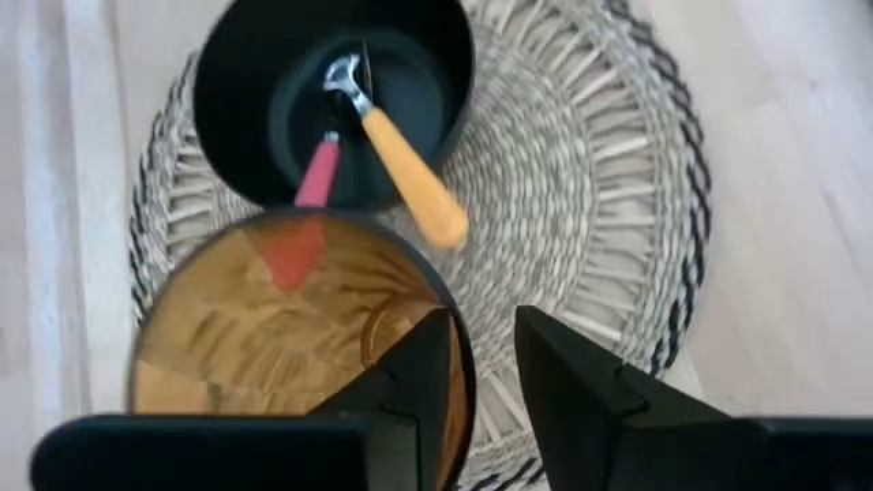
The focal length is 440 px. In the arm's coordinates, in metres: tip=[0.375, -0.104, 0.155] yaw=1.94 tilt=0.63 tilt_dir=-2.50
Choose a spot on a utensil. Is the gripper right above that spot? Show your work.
Utensil: pixel (438, 212)
Going straight down, the gripper lands at: (508, 342)
Gap right in the picture ≈ -0.023 m
Gap up in the picture ≈ 0.051 m
Picture right, in the arm's axes = (cos(yaw), sin(yaw)) = (cos(1.94), sin(1.94)) = (-0.361, 0.933)
Picture up, in the arm's axes = (-sin(yaw), cos(yaw)) = (-0.933, -0.361)
Move = gap right * picture right + gap up * picture up = -0.023 * (-0.361, 0.933) + 0.051 * (-0.933, -0.361) = (-0.039, -0.040) m
Target = tip + move = (0.375, -0.104) + (-0.039, -0.040) = (0.336, -0.144) m
Length of the move = sqrt((-0.039)^2 + (-0.040)^2) = 0.056 m
Lined up (within 0.02 m)? 0.056 >= 0.02, so no
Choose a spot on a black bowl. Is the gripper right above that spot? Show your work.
Black bowl: pixel (265, 113)
Going straight down, the gripper lands at: (508, 342)
Gap right in the picture ≈ -0.151 m
Gap up in the picture ≈ 0.146 m
Picture right, in the arm's axes = (cos(yaw), sin(yaw)) = (cos(1.94), sin(1.94)) = (-0.361, 0.933)
Picture up, in the arm's axes = (-sin(yaw), cos(yaw)) = (-0.933, -0.361)
Move = gap right * picture right + gap up * picture up = -0.151 * (-0.361, 0.933) + 0.146 * (-0.933, -0.361) = (-0.082, -0.194) m
Target = tip + move = (0.375, -0.104) + (-0.082, -0.194) = (0.293, -0.298) m
Length of the move = sqrt((-0.082)^2 + (-0.194)^2) = 0.211 m
Lined up (within 0.02 m)? 0.211 >= 0.02, so no
